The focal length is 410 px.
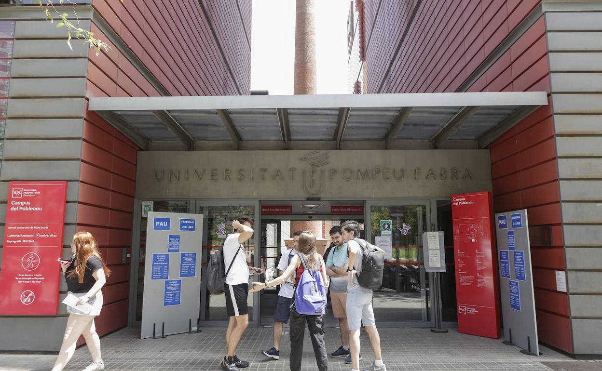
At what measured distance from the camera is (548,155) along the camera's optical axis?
18.8 ft

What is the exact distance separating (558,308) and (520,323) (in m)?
0.56

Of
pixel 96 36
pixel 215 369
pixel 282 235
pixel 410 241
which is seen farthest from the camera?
pixel 282 235

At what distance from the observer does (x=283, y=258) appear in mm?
5520

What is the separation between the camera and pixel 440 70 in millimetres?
9820

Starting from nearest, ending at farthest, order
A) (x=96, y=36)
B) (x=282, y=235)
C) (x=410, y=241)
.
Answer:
(x=96, y=36) < (x=410, y=241) < (x=282, y=235)

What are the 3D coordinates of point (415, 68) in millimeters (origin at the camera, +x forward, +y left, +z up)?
(11984, -3344, 3443)

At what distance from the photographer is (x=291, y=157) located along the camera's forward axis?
780 centimetres

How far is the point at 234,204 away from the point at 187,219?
98 centimetres

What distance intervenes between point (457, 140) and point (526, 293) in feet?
10.9

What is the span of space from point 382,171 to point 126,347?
5163 mm

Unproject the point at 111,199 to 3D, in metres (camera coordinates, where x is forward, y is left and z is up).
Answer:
(6.76, 3.13, -0.24)

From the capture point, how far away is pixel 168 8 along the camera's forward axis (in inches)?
357

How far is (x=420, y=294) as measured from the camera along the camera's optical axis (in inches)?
295

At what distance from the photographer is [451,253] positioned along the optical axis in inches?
308

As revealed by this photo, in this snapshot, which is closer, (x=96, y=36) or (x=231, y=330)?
(x=231, y=330)

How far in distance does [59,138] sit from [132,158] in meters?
1.78

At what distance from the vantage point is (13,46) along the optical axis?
6.05 metres

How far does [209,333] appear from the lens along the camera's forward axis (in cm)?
688

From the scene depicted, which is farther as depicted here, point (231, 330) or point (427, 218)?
point (427, 218)

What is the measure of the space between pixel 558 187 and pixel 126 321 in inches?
285

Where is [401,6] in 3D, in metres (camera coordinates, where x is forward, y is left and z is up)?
(13.88, -3.40, 6.10)
